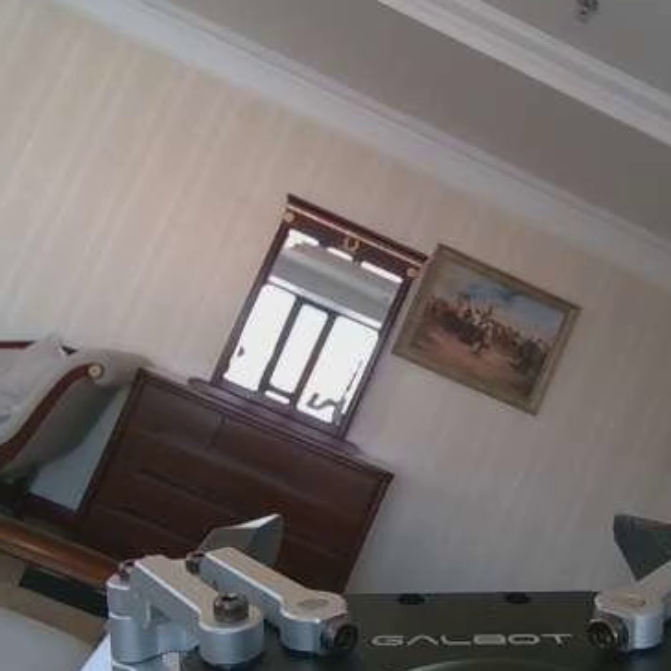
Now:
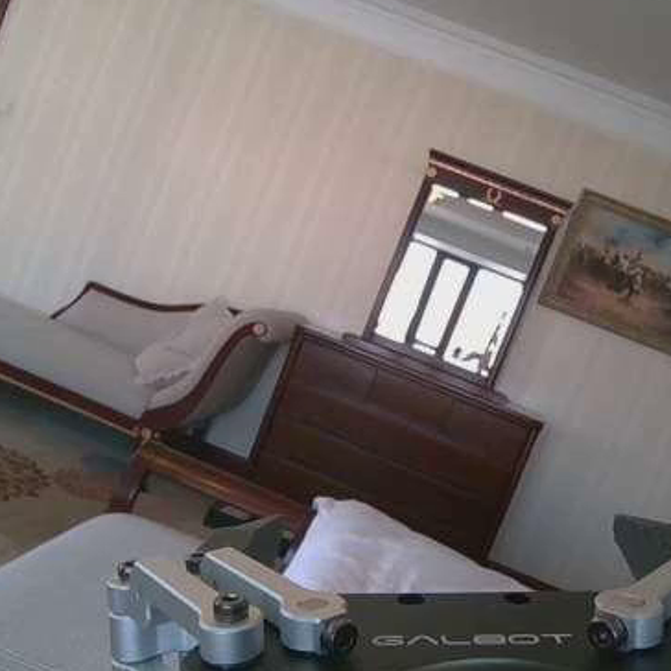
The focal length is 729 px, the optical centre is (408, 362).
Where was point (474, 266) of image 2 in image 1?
[332, 313]
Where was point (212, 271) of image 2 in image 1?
[47, 306]
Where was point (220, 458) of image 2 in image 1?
[43, 510]
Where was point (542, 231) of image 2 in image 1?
[398, 282]
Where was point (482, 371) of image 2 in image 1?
[335, 420]
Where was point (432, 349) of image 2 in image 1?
[285, 396]
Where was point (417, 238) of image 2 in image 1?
[273, 282]
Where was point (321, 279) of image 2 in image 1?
[168, 320]
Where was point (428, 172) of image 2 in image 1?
[285, 217]
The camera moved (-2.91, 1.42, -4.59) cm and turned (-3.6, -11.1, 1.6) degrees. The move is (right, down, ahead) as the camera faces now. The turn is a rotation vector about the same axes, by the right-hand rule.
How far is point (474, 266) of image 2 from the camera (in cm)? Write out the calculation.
Match in image 1: (332, 313)
Lens distortion: small
With the camera's turn undone = (332, 313) rotated by (3.6, 11.1, -1.6) degrees = (472, 267)
Shift in x = 472 − 474 = -2 px, too small to triangulate
Depth ≈ 359.0 cm
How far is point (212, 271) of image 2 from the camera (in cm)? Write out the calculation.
Match in image 1: (47, 306)
Lens distortion: small
With the camera's turn undone = (47, 306) rotated by (3.6, 11.1, -1.6) degrees = (206, 273)
Shift in x = 206 − 212 = -6 px, too small to triangulate
Depth ≈ 371.5 cm
